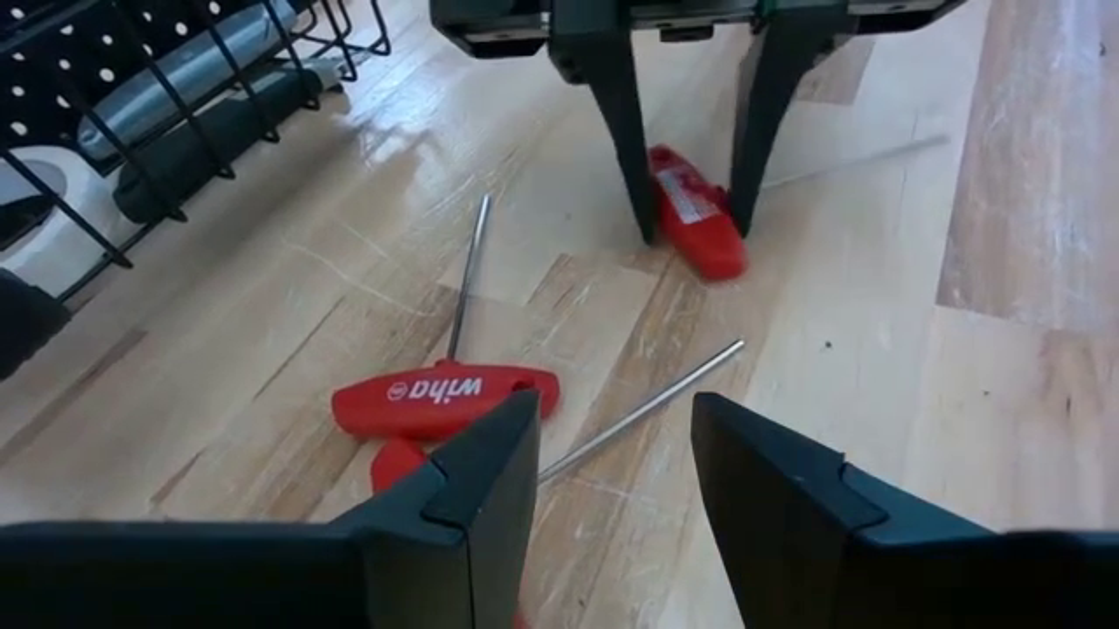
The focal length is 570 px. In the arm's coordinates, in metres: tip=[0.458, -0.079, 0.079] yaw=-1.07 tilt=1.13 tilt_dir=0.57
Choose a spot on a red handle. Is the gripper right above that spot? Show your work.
Red handle: at (695, 214)
Where the gripper would land: (637, 553)
Gap right in the image ≈ 0.033 m
Gap up in the image ≈ 0.116 m
Image right, in the arm's axes = (cos(yaw), sin(yaw)) = (cos(-1.07), sin(-1.07)) = (0.480, -0.877)
Image up, in the arm's axes = (-sin(yaw), cos(yaw)) = (0.877, 0.480)
Move = gap right * image right + gap up * image up = 0.033 * (0.480, -0.877) + 0.116 * (0.877, 0.480) = (0.118, 0.027) m
Target = tip + move = (0.458, -0.079) + (0.118, 0.027) = (0.576, -0.052) m
Length of the move = sqrt(0.118^2 + 0.027^2) = 0.121 m
Lined up (within 0.02 m)? 0.121 >= 0.02, so no
